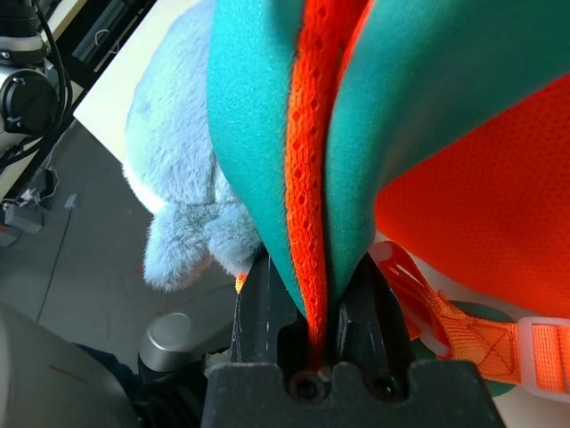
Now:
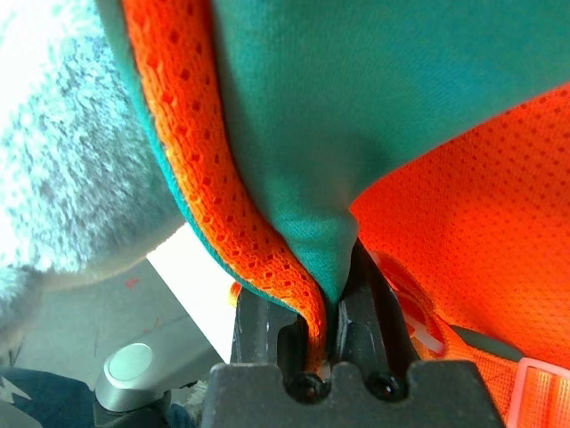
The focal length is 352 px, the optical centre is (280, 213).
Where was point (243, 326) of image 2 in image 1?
on the gripper
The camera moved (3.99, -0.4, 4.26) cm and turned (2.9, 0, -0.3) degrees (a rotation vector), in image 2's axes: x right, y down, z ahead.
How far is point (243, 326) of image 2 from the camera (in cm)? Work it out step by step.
In image 1: it moves with the camera, so can't triangulate
Depth ≈ 8.2 cm
